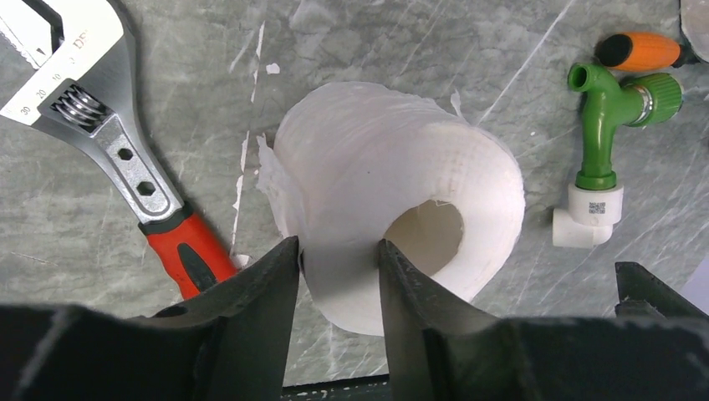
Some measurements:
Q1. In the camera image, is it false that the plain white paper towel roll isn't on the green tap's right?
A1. no

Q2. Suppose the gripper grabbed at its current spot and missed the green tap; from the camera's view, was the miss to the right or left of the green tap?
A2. left

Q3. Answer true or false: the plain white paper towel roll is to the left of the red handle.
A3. false

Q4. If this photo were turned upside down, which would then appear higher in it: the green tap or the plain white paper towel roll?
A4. the plain white paper towel roll

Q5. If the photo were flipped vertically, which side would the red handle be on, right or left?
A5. left

